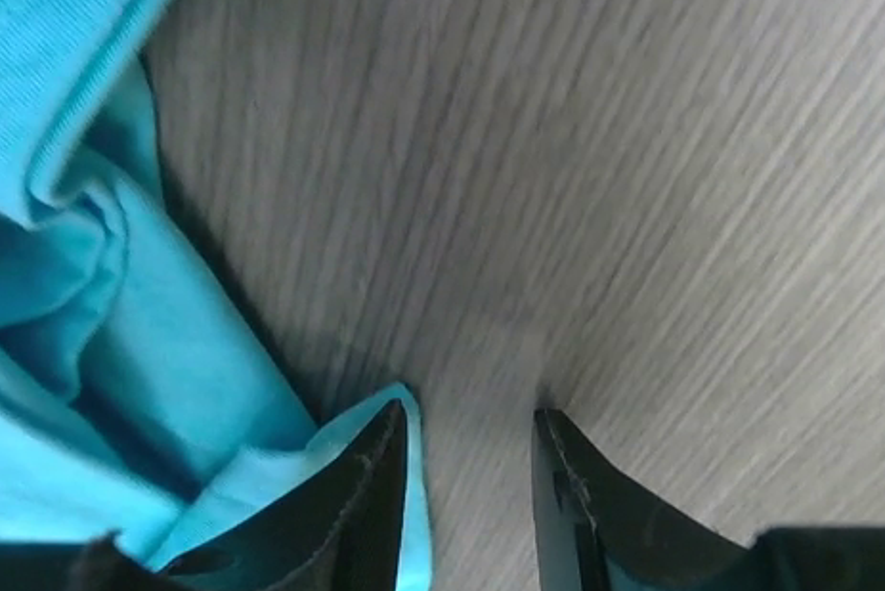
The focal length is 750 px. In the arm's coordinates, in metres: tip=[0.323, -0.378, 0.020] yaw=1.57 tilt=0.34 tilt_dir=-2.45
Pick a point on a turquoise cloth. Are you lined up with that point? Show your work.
Turquoise cloth: pixel (79, 389)
Going straight down, the gripper lands at: (479, 402)
Error right in the picture ≈ -0.076 m
Error up in the picture ≈ 0.005 m
Picture right, in the arm's axes = (cos(yaw), sin(yaw)) = (cos(1.57), sin(1.57)) = (0.001, 1.000)
Picture up, in the arm's axes = (-sin(yaw), cos(yaw)) = (-1.000, 0.001)
Move = error right × picture right + error up × picture up = -0.076 × (0.001, 1.000) + 0.005 × (-1.000, 0.001) = (-0.005, -0.076) m
Goal = tip + move = (0.323, -0.378) + (-0.005, -0.076) = (0.318, -0.454) m
Distance to move = √((-0.005)² + (-0.076)²) = 0.076 m
Lined up (within 0.02 m)? 0.076 ≥ 0.02, so no
